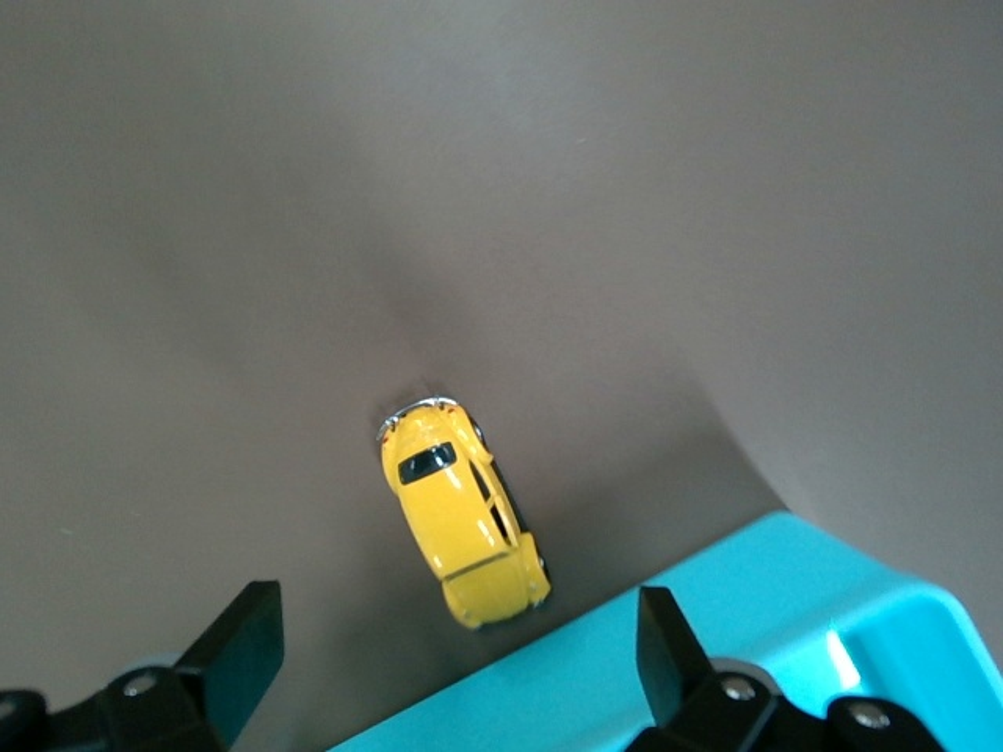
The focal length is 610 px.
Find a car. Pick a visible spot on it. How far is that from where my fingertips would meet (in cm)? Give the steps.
Where the fingertips would meet: at (465, 599), depth ≈ 16.4 cm
Car: at (459, 509), depth ≈ 26.0 cm
Ahead = object depth − fingertip depth = 26.0 − 16.4 = 9.6 cm
Right of the fingertips ≈ -0.9 cm
Down from the fingertips ≈ -0.3 cm
Straight-line distance = √(ahead² + right² + down²) = √(9.6² + (-0.9)² + (-0.3)²) = 9.6 cm
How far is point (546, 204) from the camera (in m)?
0.270
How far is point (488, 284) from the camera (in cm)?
27.6
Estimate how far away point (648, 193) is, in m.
0.269
